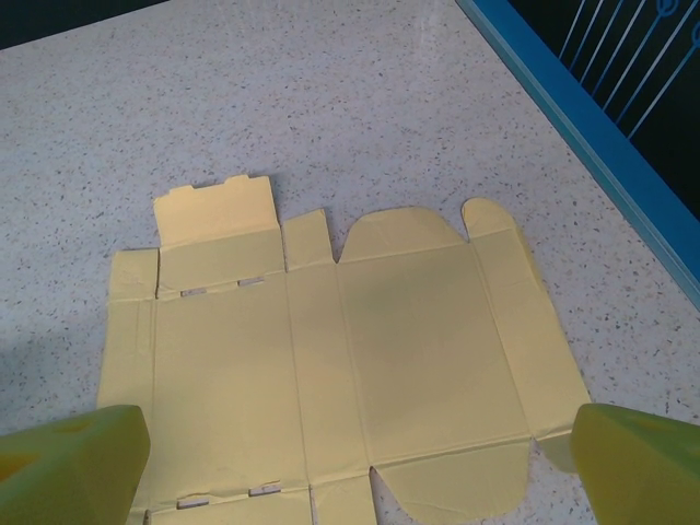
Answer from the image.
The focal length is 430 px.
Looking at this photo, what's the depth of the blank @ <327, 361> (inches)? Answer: About 11.6 in.
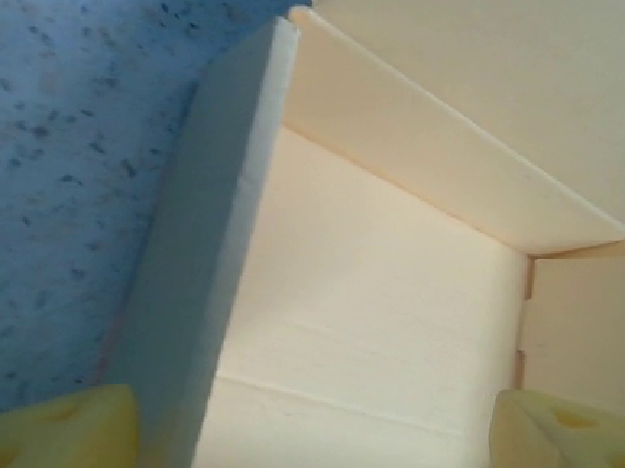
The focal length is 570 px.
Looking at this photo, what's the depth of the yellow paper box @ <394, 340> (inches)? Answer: About 7.0 in.
